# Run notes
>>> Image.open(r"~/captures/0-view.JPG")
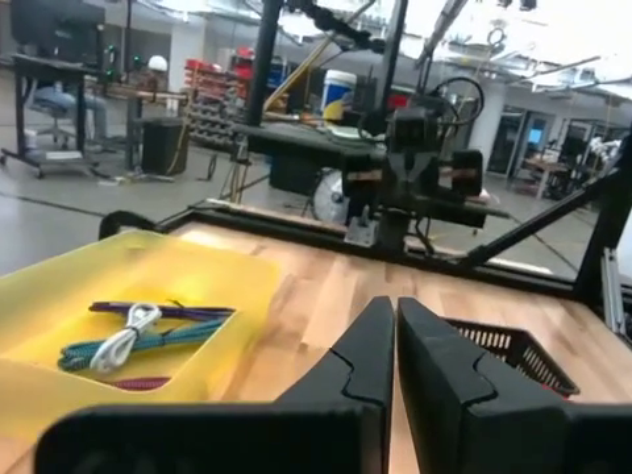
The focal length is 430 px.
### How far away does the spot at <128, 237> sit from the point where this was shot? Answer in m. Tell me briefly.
About 0.52 m from the camera.

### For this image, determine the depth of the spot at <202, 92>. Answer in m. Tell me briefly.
About 4.64 m.

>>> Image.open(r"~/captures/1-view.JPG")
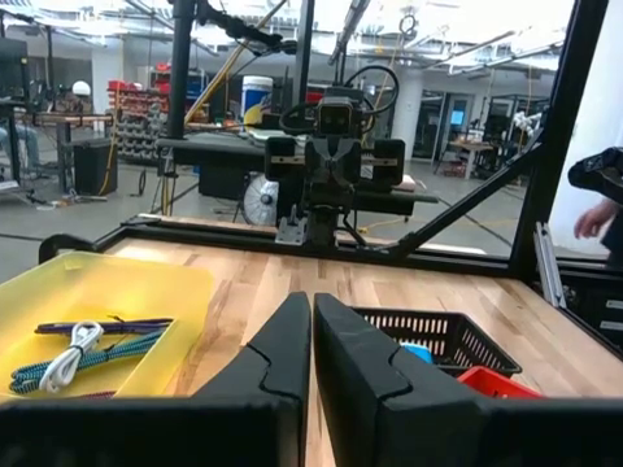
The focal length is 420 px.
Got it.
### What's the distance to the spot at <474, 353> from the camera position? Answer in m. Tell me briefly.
Somewhere near 0.45 m.

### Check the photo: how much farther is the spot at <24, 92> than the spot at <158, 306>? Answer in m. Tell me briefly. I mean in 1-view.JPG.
Something like 3.37 m.

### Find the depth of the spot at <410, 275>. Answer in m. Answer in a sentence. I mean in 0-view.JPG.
I'd say 0.71 m.

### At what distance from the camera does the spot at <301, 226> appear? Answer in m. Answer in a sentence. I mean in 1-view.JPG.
The camera is 0.82 m from the spot at <301, 226>.

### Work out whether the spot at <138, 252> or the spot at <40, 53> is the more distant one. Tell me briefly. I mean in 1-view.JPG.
The spot at <40, 53>, I'd say.

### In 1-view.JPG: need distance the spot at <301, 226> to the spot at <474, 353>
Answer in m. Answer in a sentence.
They're about 0.43 m apart.

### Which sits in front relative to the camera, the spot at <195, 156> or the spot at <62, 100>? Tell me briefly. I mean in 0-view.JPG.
the spot at <62, 100>

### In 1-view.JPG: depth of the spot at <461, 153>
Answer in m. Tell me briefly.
Roughly 4.54 m.

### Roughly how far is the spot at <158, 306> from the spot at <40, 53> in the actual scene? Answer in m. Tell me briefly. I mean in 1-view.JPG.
Straight line: 5.00 m.

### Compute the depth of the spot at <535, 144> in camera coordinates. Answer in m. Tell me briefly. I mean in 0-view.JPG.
Somewhere near 4.31 m.

